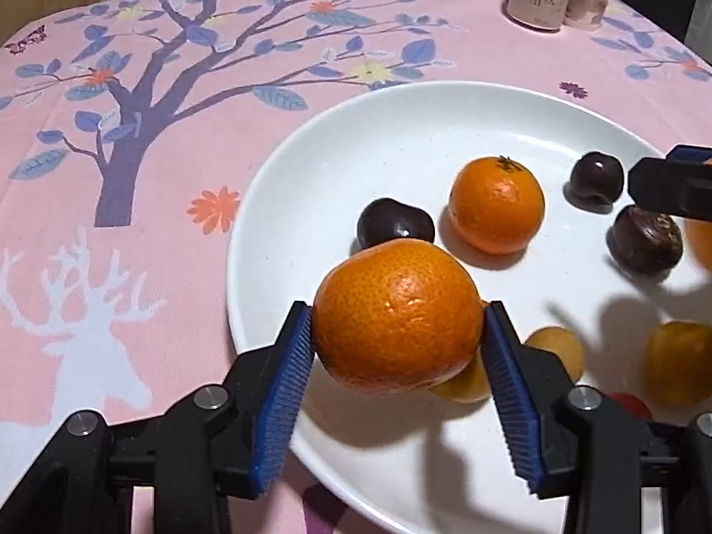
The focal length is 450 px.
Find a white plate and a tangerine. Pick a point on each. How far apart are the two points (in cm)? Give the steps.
White plate: pixel (316, 190), depth ≈ 21.3 cm
Tangerine: pixel (395, 318), depth ≈ 10.0 cm
Offset across the image ≈ 5.0 cm
Depth offset = 21.3 - 10.0 = 11.3 cm
Straight-line distance = √(offset across the image² + depth offset²) = √(5.0² + 11.3²) = 12.4 cm
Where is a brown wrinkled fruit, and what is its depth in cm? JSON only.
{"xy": [645, 239], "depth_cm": 20.1}
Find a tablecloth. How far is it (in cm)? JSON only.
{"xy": [40, 234], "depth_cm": 18.9}
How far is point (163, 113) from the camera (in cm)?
27.3
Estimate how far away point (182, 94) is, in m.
0.291
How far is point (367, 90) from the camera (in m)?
0.320
